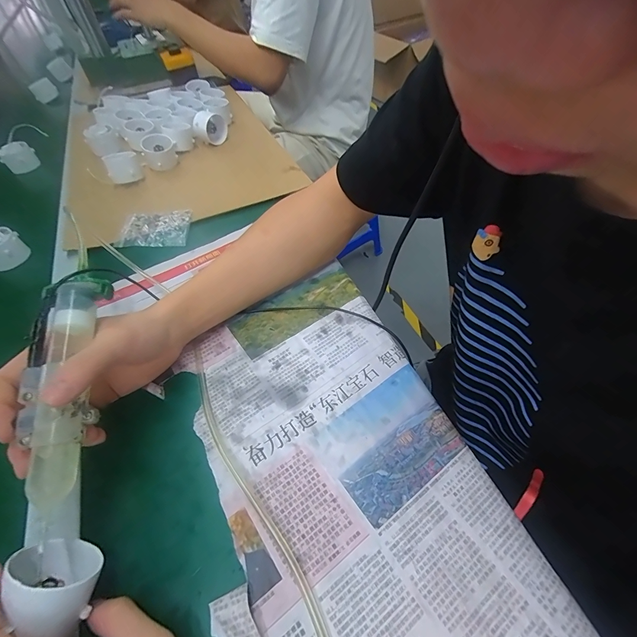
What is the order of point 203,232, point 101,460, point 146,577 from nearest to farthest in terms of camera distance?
1. point 146,577
2. point 101,460
3. point 203,232

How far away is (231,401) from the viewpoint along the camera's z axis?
31.1cm

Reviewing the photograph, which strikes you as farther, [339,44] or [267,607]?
[339,44]

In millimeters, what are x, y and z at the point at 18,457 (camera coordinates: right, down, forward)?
(-194, 90, 217)

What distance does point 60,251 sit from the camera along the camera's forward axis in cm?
44.2

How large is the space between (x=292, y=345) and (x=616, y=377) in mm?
368

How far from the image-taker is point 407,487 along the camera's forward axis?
0.855 ft

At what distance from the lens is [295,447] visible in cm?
28.3

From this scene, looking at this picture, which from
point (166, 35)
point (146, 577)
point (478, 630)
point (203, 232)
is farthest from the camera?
point (166, 35)

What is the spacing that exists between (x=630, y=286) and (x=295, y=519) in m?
0.455

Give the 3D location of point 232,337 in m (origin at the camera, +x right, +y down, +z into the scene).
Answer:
(-0.092, 0.020, 0.358)

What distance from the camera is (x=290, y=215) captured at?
1.210ft

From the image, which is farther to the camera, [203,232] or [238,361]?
[203,232]

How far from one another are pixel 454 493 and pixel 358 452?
0.254 feet

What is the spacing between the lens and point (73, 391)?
21.4cm

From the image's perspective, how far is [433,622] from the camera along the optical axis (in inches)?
8.37

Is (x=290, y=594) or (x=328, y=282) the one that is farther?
(x=328, y=282)

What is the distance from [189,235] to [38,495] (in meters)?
0.339

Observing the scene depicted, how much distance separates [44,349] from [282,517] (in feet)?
0.691

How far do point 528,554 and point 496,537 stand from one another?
21 millimetres

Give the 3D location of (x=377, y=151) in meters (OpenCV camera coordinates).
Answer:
(0.058, -0.164, 0.329)

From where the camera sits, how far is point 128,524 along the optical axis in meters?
0.252

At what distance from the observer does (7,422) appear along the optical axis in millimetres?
218
